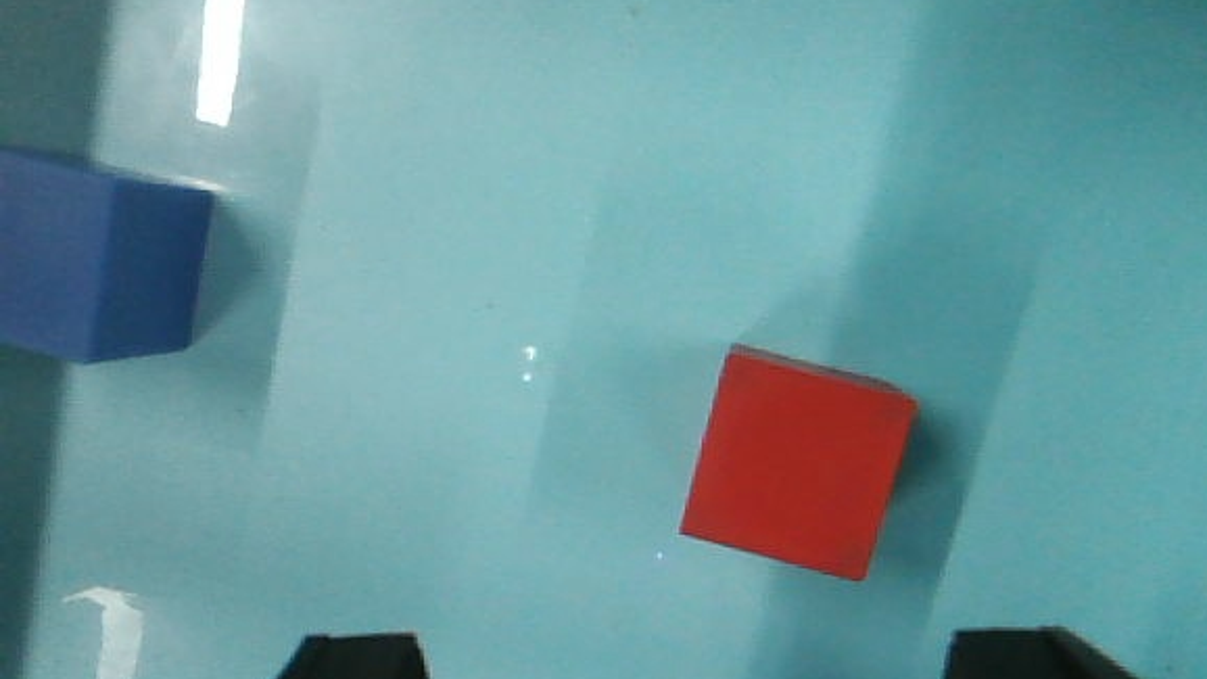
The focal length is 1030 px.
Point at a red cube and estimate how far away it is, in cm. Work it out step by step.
Location: (798, 466)
Opposite edges: (703, 435), (890, 487)
Span in pixels = √((890 - 703)² + (487 - 435)²) = 194 px
Physical span ≈ 3.5 cm
Distance = focal length · physical span / span in pixels = 1030 · 3.5 / 194 = 18.6 cm
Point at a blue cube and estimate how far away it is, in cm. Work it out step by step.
Location: (95, 251)
Opposite edges: (76, 362), (109, 171)
Span in pixels = √((109 - 76)² + (362 - 171)²) = 194 px
Physical span ≈ 3.7 cm
Distance = focal length · physical span / span in pixels = 1030 · 3.7 / 194 = 19.6 cm
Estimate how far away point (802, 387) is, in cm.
18.5
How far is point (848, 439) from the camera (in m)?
0.185
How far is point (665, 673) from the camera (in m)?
0.233
